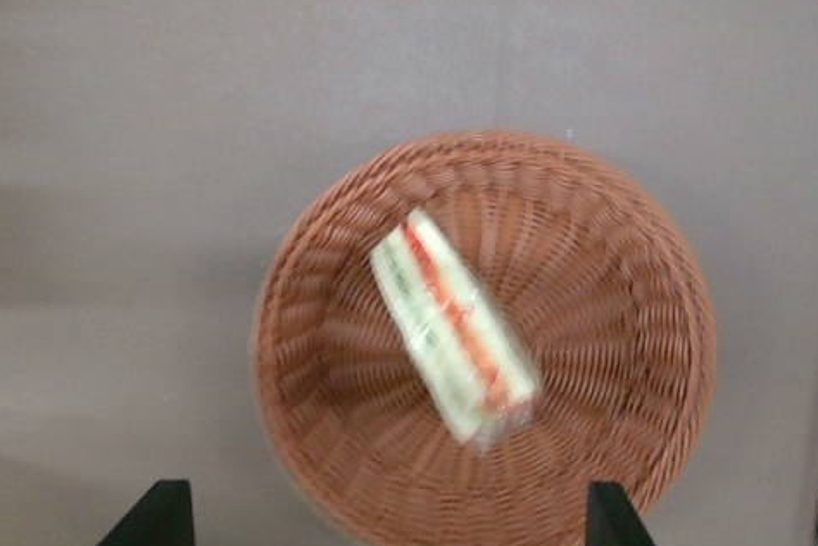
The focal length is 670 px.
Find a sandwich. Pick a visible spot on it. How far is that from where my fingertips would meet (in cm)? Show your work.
Where the fingertips would meet: pixel (395, 491), depth ≈ 16.3 cm
Sandwich: pixel (451, 323), depth ≈ 38.0 cm
Forward = object depth − fingertip depth = 38.0 − 16.3 = 21.7 cm
Right of the fingertips ≈ 1.6 cm
Down from the fingertips ≈ -2.6 cm
Straight-line distance = √(forward² + right² + down²) = √(21.7² + 1.6² + (-2.6)²) = 21.9 cm
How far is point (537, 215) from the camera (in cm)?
44.8
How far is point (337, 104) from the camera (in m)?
0.452
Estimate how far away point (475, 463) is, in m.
0.477
